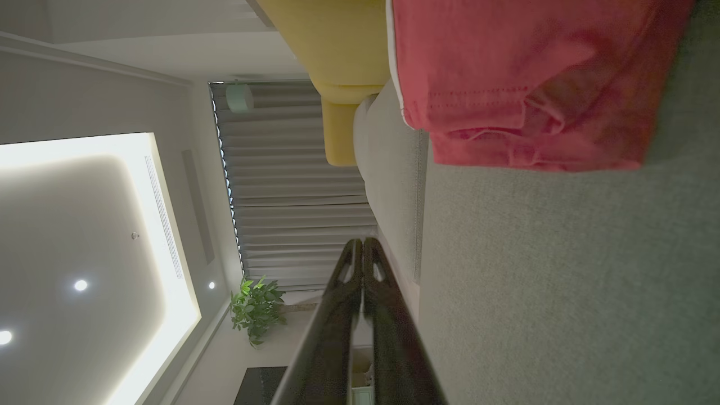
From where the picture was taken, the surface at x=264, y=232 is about 12.9 feet away.
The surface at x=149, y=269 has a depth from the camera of 8.2 feet.
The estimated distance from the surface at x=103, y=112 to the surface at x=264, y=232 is 7.2 feet.
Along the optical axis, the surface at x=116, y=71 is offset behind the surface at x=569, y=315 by 6.4 feet.
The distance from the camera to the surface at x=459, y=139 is 0.4 feet.
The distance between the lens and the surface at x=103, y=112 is 6.9 feet.
